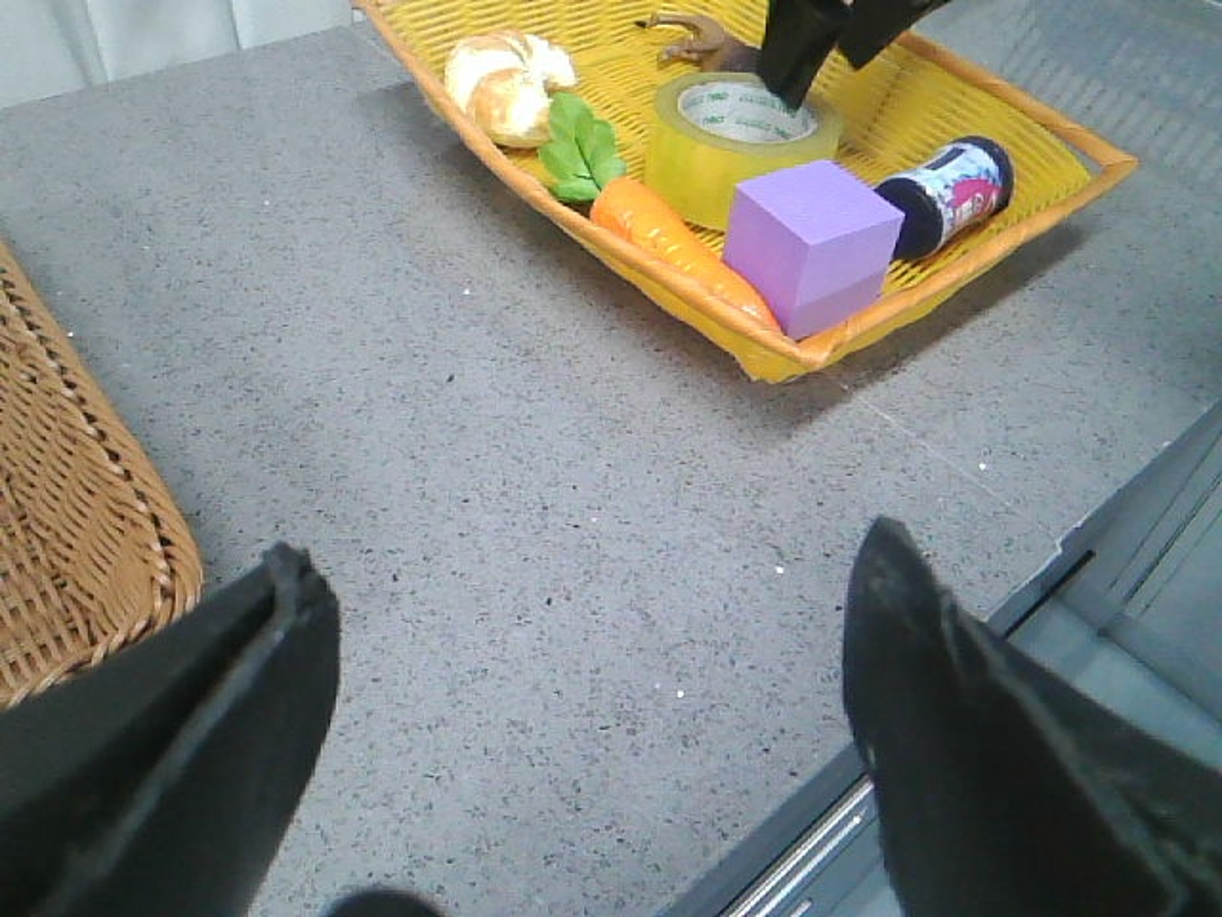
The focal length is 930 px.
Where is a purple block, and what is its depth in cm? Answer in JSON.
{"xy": [812, 234], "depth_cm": 43.3}
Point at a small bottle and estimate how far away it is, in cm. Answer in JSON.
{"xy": [944, 195], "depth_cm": 50.0}
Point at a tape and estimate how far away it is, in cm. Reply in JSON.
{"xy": [715, 153], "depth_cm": 50.7}
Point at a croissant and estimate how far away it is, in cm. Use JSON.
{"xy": [503, 75], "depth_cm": 55.1}
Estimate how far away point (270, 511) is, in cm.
39.3
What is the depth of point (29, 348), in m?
0.358
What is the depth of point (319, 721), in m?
0.103
